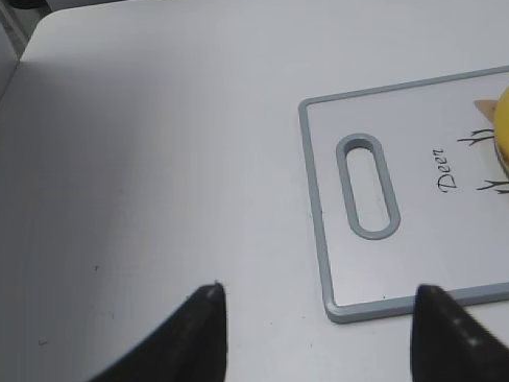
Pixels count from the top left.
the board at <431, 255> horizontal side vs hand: right
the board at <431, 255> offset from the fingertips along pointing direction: 229 millimeters
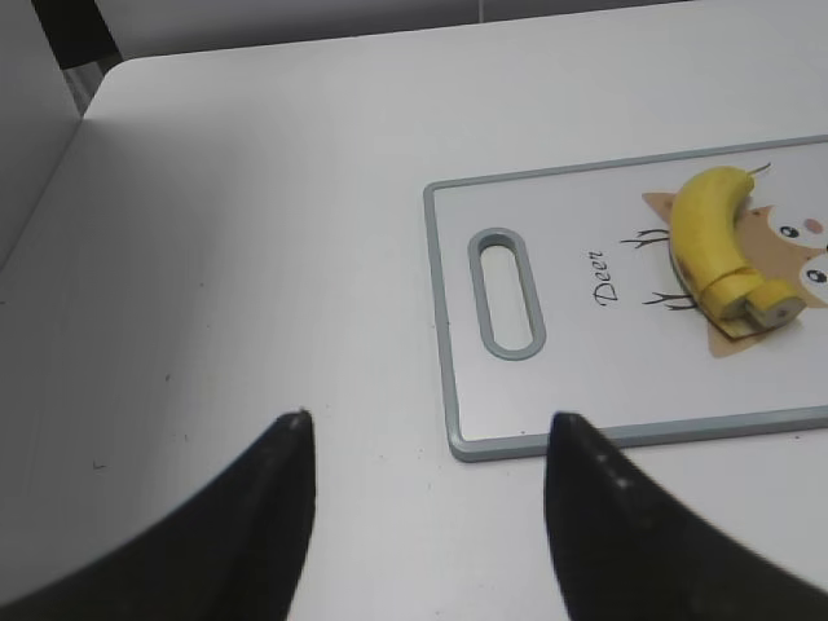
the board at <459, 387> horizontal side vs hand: right
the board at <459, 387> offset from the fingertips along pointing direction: 230 millimeters
